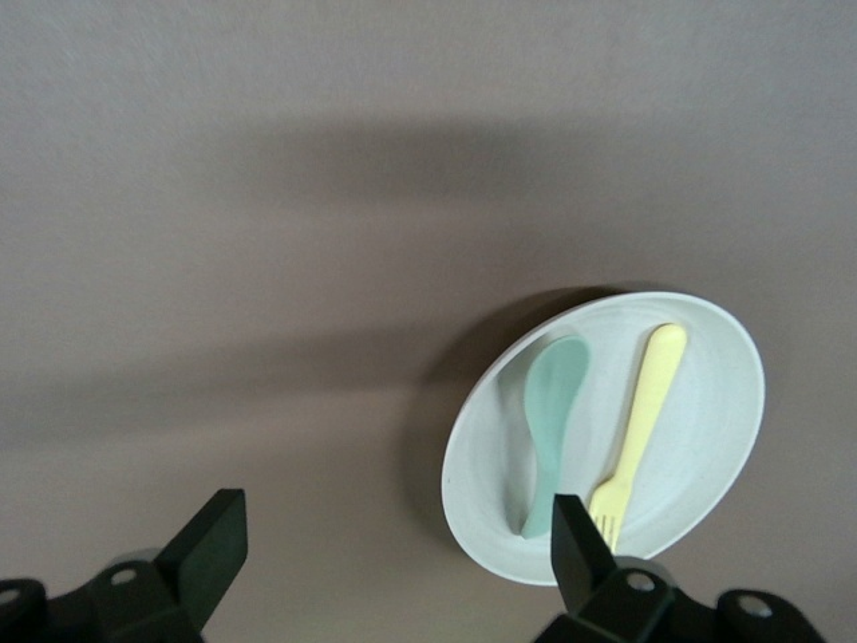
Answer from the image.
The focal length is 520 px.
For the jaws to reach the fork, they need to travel 0.141 meters to the right, 0.043 meters up and 0.129 meters forward.
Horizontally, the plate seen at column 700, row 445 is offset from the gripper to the right.
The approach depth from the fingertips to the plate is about 0.165 meters.
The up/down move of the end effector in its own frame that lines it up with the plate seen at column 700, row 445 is 0.028 meters down.
